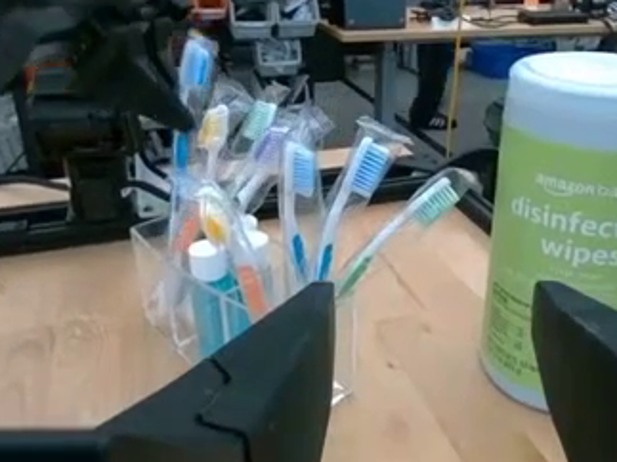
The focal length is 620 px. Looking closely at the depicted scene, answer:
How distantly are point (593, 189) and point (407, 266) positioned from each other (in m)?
0.262

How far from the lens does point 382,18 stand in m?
2.194

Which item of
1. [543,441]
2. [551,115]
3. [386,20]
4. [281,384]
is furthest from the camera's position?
[386,20]

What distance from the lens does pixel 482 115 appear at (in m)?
3.597

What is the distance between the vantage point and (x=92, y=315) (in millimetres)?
511

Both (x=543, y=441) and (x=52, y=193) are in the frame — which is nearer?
(x=543, y=441)

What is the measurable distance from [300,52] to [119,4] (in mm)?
1850

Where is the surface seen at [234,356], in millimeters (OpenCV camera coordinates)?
(-9, 15, 77)

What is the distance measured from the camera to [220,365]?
0.244ft

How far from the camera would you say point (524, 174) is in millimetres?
337

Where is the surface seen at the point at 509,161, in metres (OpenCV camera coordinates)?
(0.118, -0.041, 0.350)

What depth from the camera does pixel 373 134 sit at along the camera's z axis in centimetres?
31.7

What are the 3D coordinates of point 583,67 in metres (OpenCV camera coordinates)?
(0.155, -0.092, 0.329)

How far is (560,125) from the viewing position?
0.308 m

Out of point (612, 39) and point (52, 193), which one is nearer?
point (52, 193)

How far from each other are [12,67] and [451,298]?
0.357 m

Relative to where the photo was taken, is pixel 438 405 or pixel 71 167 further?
pixel 71 167

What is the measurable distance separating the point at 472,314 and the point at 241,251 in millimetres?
221

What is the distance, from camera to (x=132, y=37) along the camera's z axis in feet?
1.304

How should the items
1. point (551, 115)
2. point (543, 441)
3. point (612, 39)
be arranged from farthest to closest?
point (612, 39)
point (543, 441)
point (551, 115)

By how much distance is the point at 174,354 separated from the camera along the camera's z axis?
0.464m

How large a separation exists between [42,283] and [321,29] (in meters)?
1.832

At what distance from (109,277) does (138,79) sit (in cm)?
21.6
